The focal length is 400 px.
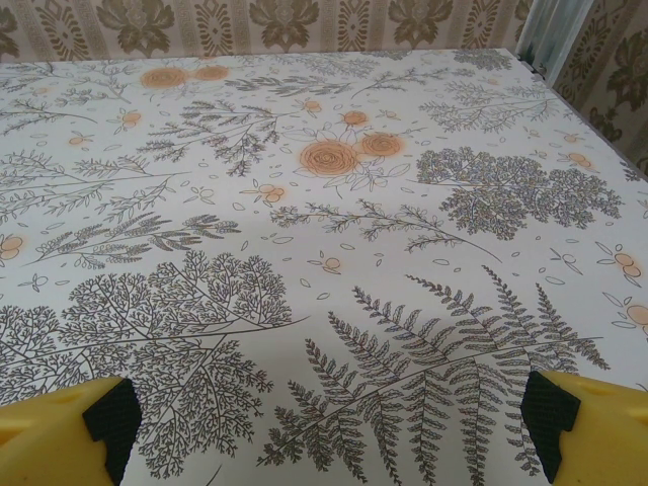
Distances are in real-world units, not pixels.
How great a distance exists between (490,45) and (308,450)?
18.33 inches

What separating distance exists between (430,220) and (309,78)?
19.2 centimetres

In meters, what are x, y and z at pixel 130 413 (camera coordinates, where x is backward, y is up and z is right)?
(-0.091, -0.040, -0.046)

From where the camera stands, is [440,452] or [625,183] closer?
[440,452]

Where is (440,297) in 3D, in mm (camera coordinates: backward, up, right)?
(-200, -27, 58)

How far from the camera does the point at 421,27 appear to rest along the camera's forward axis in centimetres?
42.1

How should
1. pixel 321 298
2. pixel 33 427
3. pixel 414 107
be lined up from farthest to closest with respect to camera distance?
1. pixel 414 107
2. pixel 321 298
3. pixel 33 427

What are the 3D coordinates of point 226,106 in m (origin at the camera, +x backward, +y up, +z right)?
(-0.315, 0.109, -0.081)

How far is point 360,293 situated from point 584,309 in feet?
0.372

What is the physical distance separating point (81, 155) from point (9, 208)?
57 mm

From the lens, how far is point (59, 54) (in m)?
0.385

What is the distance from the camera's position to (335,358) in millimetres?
176

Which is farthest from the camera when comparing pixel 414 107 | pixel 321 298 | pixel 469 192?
pixel 414 107

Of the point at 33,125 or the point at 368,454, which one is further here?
the point at 33,125

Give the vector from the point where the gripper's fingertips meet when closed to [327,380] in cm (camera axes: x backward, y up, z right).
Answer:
(-7.6, -2.3, -0.1)

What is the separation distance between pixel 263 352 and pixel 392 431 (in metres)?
0.063

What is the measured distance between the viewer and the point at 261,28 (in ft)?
1.304

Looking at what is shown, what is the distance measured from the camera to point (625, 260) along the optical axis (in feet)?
0.721

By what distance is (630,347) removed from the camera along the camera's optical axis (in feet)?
0.602

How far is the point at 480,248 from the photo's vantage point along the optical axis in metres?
0.223

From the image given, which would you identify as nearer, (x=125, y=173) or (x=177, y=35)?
(x=125, y=173)

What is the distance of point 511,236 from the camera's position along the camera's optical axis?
23.0 cm

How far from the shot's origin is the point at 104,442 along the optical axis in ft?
0.266

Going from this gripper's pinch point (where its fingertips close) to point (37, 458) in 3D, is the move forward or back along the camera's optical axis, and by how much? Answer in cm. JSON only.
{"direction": "back", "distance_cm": 3.0}

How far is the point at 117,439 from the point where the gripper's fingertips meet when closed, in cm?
4.8

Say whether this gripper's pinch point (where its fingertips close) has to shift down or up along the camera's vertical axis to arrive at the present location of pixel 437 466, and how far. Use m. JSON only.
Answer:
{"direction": "down", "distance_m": 0.049}

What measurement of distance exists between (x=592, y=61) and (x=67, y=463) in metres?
0.508
